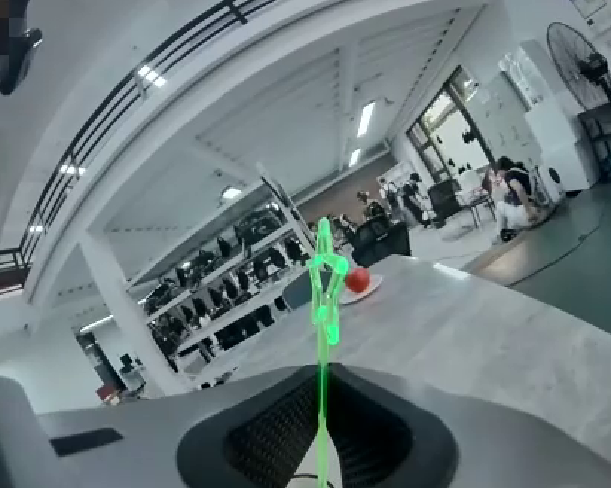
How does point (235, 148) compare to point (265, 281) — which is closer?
point (265, 281)

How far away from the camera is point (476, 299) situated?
0.989 ft

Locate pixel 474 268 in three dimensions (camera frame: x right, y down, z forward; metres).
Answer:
(1.703, 0.234, 1.906)

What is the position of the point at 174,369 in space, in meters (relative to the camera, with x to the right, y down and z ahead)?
(-1.366, 1.271, 1.961)

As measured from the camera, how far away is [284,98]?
2.559 m

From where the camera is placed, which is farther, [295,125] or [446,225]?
[446,225]

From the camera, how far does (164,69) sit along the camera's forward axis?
6.299 feet

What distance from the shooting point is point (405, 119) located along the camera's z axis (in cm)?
453.9

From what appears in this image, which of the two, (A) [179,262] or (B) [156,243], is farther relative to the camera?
(B) [156,243]

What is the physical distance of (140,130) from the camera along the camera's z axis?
5.744 feet

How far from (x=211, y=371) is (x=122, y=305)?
1199 millimetres

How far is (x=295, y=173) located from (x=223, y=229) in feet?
8.761

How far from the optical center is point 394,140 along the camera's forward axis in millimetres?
4723

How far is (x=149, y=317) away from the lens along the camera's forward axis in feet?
6.715

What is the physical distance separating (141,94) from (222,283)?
7.671 feet

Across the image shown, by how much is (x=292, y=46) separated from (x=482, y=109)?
2570mm

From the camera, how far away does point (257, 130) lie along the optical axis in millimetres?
2898
